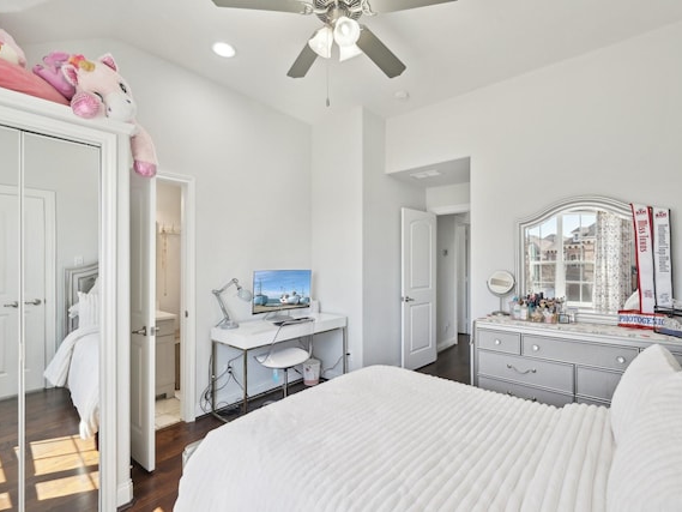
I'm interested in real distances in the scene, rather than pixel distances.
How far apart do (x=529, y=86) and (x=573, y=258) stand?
1.53 meters

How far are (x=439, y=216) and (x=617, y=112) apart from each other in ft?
8.76

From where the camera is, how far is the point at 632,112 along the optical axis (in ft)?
7.75

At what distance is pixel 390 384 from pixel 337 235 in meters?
2.19

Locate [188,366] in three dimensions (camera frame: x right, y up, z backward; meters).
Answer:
(-1.28, -0.93, -2.82)

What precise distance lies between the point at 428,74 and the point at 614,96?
1.44 meters

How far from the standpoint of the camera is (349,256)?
356 cm

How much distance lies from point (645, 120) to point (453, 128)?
1.48m

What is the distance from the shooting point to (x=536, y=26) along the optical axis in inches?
88.1

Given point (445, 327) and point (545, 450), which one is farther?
point (445, 327)

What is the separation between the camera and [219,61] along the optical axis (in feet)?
8.88

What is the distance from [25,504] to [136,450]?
0.71 m

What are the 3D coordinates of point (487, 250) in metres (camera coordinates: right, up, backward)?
(1.37, 0.05, -3.00)

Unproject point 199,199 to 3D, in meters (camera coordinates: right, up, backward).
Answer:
(-1.23, 0.49, -2.90)

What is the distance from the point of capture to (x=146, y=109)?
2.59 metres

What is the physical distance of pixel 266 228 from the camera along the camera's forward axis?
344cm

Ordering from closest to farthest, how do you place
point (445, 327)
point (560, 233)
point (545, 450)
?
point (545, 450) → point (560, 233) → point (445, 327)

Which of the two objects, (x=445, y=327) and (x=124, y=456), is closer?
(x=124, y=456)

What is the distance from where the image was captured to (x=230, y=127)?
3.14m

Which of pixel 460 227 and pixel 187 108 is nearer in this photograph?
pixel 187 108

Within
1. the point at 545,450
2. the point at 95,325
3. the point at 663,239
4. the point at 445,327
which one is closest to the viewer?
the point at 545,450

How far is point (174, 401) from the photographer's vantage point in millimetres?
3213

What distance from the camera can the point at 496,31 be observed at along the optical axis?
7.50 ft
